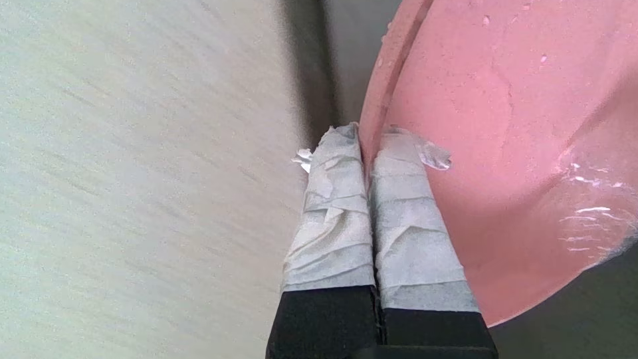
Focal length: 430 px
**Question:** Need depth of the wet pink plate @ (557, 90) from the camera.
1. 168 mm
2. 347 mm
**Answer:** 1.

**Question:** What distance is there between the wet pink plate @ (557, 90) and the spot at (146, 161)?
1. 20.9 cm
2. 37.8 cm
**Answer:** 1.

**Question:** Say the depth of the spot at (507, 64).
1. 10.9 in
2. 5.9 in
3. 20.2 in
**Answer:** 2.

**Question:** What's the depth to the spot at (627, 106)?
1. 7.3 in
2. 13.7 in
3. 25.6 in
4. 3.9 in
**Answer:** 1.

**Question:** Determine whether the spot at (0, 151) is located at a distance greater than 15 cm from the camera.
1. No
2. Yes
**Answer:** 2.

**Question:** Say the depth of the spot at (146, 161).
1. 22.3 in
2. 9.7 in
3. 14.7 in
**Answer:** 2.

